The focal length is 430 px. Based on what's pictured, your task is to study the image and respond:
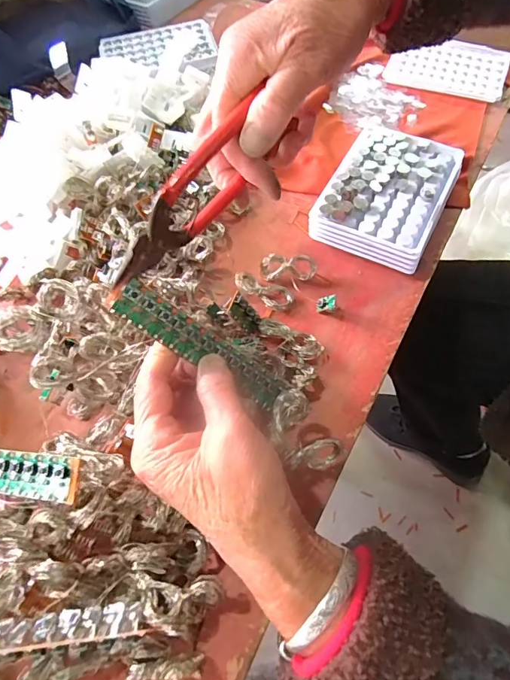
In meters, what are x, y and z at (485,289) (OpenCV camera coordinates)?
(0.243, -0.053, 0.416)

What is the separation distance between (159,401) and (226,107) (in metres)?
0.160

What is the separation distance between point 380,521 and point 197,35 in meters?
0.766

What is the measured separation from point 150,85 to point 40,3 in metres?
0.175

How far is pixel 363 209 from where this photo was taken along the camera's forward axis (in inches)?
13.39

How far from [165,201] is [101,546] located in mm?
196

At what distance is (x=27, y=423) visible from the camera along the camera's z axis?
1.066ft

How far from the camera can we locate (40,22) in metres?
0.486

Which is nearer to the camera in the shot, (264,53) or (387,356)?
(264,53)

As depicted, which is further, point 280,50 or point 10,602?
point 10,602

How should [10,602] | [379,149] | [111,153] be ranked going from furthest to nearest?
[111,153], [379,149], [10,602]

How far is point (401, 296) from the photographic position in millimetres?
331

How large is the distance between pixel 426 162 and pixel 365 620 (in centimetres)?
34.2

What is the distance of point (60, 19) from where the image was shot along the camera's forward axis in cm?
49.8

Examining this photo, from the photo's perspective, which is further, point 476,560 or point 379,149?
point 476,560

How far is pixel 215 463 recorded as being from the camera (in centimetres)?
21.2

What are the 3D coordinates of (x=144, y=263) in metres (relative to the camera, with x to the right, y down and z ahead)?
(-0.055, -0.042, 0.237)

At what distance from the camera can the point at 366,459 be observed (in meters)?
0.787

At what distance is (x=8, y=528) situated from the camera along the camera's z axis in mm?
257

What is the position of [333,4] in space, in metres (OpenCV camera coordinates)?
(0.042, -0.171, 0.208)

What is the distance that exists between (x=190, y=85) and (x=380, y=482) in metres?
0.680

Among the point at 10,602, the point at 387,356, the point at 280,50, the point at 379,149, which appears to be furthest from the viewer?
the point at 379,149

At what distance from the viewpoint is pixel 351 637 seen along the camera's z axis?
0.636 feet
